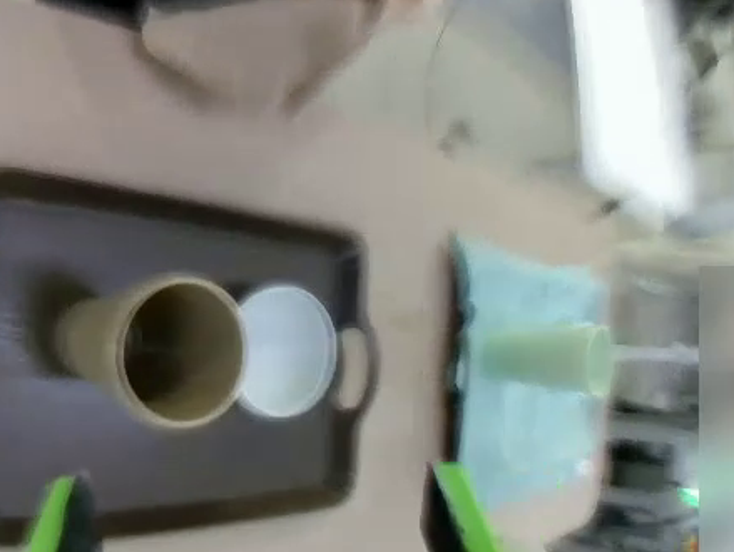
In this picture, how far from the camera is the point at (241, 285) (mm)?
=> about 558 mm
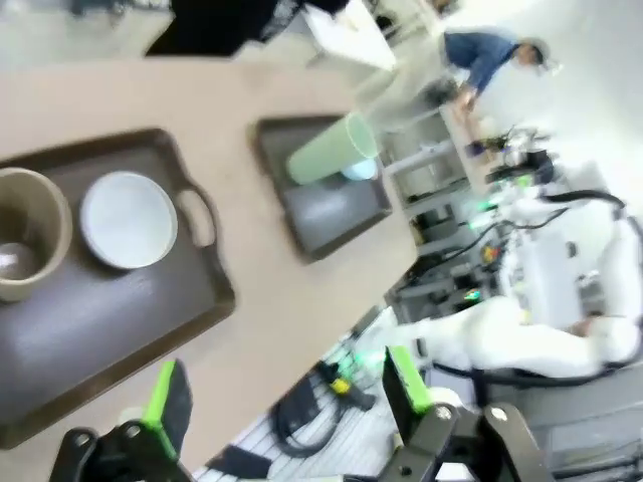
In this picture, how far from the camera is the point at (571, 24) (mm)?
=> about 3109 mm
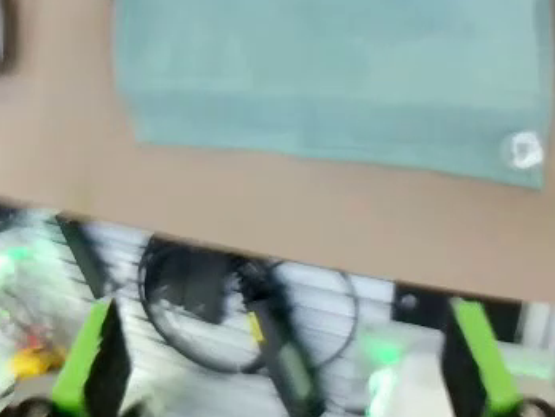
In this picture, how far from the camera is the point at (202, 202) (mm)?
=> about 575 mm
